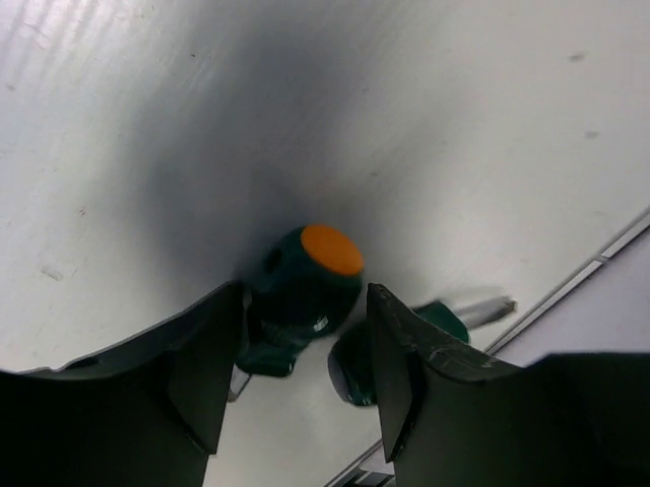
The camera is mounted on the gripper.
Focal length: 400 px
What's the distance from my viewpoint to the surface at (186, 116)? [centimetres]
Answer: around 11.0 centimetres
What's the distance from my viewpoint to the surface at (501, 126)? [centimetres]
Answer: around 13.9 centimetres
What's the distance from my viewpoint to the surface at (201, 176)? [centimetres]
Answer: around 12.1 centimetres
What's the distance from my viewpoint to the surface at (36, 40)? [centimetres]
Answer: around 9.2 centimetres
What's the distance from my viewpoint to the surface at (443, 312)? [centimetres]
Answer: around 17.9 centimetres
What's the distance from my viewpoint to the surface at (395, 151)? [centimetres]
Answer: around 13.4 centimetres
